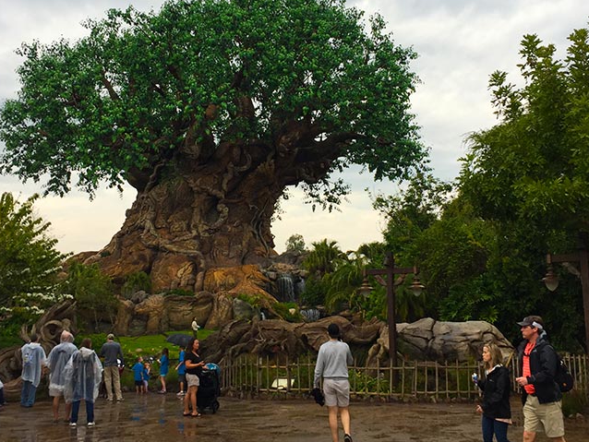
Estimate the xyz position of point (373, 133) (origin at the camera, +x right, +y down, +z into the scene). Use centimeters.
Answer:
(422, -469, 3694)

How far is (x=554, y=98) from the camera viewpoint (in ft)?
48.5

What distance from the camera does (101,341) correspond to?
2673 centimetres

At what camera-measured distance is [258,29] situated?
110 ft

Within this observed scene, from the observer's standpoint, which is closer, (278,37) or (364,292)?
(364,292)

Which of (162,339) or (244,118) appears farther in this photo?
(244,118)

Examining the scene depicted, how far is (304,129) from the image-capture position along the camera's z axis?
3831 centimetres

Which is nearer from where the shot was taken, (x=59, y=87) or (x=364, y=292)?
(x=364, y=292)

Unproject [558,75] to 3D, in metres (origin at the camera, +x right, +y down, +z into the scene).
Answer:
(5.75, -3.17, 15.03)

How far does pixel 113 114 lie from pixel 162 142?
3.11m

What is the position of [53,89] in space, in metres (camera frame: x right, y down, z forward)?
(-12.66, -6.87, 36.02)

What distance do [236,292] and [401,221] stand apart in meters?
8.78

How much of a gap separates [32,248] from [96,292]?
21.7ft

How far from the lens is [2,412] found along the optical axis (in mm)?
16060

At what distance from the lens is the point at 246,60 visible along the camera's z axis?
112ft

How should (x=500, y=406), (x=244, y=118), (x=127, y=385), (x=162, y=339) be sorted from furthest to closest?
(x=244, y=118), (x=162, y=339), (x=127, y=385), (x=500, y=406)

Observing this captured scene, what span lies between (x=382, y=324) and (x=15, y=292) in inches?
484

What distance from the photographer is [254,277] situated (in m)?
36.6

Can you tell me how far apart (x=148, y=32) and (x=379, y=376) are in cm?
2525

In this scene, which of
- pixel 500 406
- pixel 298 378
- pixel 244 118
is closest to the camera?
pixel 500 406

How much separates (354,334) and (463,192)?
21.2 feet

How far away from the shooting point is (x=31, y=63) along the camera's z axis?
39.1 metres

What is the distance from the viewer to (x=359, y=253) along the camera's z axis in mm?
31143
